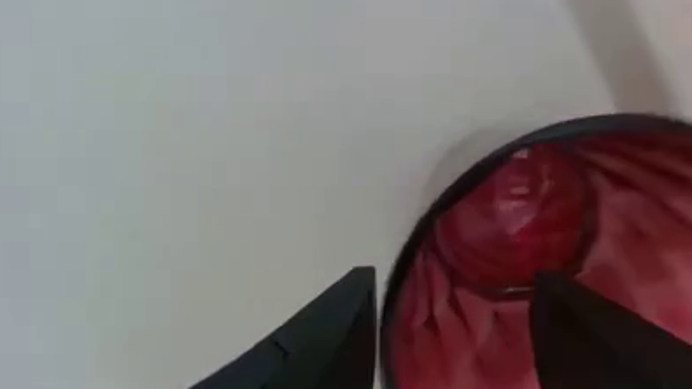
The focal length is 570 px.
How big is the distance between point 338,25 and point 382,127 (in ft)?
0.130

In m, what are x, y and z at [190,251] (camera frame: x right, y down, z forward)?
(-0.060, 0.022, 0.229)

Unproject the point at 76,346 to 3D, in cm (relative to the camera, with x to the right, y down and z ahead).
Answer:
(-10.9, 6.2, 24.2)

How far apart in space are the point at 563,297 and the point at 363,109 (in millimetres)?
134

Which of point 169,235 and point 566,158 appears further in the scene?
point 169,235

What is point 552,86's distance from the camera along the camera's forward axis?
204 mm

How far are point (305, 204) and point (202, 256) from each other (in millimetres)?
46

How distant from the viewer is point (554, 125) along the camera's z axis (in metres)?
0.206

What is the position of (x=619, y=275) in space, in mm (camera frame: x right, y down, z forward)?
(103, 31, 207)

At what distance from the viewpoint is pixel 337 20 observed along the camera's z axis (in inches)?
8.13

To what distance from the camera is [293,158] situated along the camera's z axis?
0.716 feet

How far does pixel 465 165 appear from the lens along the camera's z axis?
213 millimetres

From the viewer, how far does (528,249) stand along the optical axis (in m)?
0.208

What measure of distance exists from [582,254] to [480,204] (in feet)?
0.143

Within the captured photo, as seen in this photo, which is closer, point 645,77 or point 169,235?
point 645,77

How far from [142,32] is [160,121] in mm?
32

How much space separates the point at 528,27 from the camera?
0.658 feet

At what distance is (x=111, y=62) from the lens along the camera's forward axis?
217mm

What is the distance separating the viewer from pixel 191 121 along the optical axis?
0.219 metres

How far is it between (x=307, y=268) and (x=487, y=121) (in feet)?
0.294
